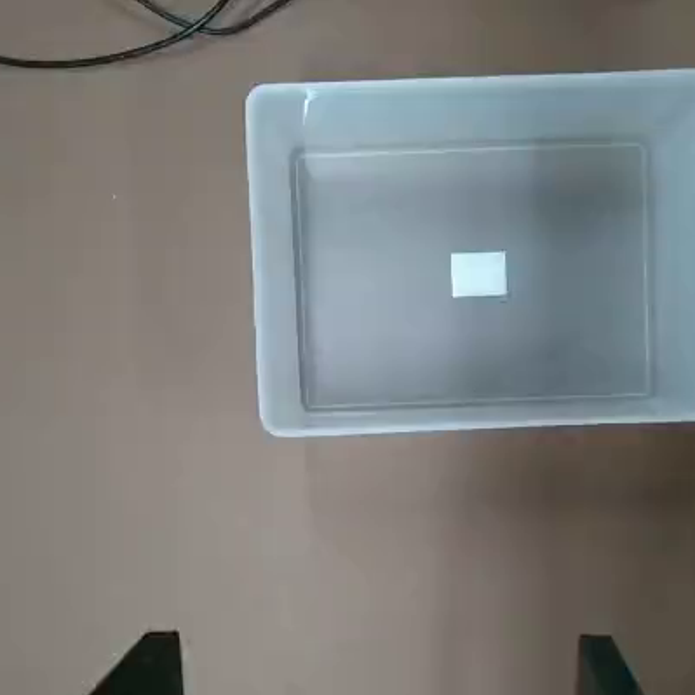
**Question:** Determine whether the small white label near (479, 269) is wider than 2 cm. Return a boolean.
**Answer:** True

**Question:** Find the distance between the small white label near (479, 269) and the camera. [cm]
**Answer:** 56.3

